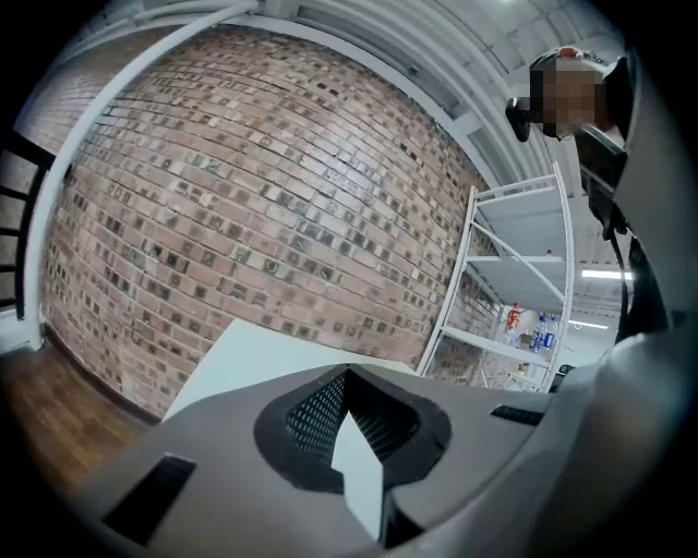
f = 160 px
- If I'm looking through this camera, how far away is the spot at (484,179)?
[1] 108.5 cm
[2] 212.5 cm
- 1
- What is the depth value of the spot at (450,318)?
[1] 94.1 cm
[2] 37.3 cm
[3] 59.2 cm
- 1
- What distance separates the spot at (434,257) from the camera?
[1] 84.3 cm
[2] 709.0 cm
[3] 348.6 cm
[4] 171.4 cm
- 1
